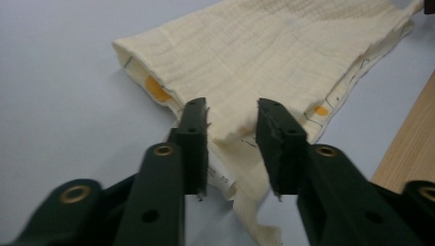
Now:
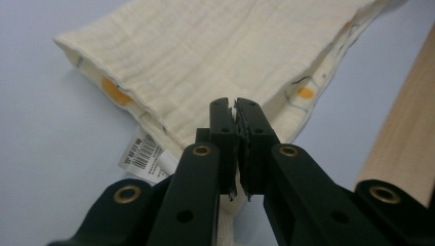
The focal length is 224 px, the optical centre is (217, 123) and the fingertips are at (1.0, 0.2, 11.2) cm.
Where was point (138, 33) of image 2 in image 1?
[180, 45]
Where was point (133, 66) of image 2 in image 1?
[175, 71]
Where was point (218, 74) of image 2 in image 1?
[246, 86]
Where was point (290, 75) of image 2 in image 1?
[309, 95]
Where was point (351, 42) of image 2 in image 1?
[362, 74]
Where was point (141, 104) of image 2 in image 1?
[181, 103]
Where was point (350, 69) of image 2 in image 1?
[361, 96]
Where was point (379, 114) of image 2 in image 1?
[386, 138]
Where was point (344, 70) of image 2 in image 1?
[355, 96]
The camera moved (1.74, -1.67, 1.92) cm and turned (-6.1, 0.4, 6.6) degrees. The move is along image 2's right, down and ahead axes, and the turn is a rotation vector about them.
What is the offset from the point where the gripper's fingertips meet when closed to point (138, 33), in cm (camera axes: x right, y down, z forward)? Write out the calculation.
In image 1: (180, 45)
Lens distortion: small
With the camera's turn undone = (180, 45) rotated by (6.1, -0.4, -6.6) degrees = (166, 22)
Parallax in x = 166 - 138 = 28 px
Pixels from centre = 166 - 217 = -51 px
Depth = (focal length · move right - pixels from centre · move ahead) / parallax = (224 · 1.74 - (-51) · 1.92) / 28 = (389.76 - (-97.92)) / 28 = 487.68 / 28 = 17.4 cm
Right of the camera = (x - centre x) · depth / focal length = (138 - 217) · 17.4 / 224 = -6.1 cm
Down from the camera = (y - centre y) · depth / focal length = (33 - 123) · 17.4 / 224 = -7.0 cm
From the fingertips = (right, down, depth) - fingertips = (-6.1, -7.0, 17.4) - (1.0, 0.2, 11.2) = (-7.1, -7.2, 6.2) cm
Between the fingers? no
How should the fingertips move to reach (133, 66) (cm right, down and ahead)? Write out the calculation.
In image 1: (175, 71)
Lens distortion: small
With the camera's turn undone = (175, 71) rotated by (6.1, -0.4, -6.6) degrees = (165, 51)
Parallax in x = 165 - 133 = 32 px
Pixels from centre = 165 - 217 = -52 px
Depth = (focal length · move right - pixels from centre · move ahead) / parallax = (224 · 1.74 - (-52) · 1.92) / 32 = (389.76 - (-99.84)) / 32 = 489.6 / 32 = 15.3 cm
Right of the camera = (x - centre x) · depth / focal length = (133 - 217) · 15.3 / 224 = -5.7 cm
Down from the camera = (y - centre y) · depth / focal length = (66 - 123) · 15.3 / 224 = -3.9 cm
From the fingertips = (right, down, depth) - fingertips = (-5.7, -3.9, 15.3) - (1.0, 0.2, 11.2) = (-6.7, -4.1, 4.1) cm
Between the fingers? no
